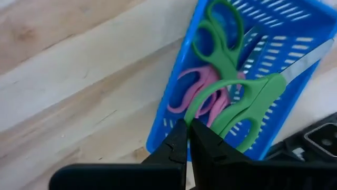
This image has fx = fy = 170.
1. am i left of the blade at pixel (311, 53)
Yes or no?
yes
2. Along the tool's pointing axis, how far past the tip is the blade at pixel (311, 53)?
About 32 mm.
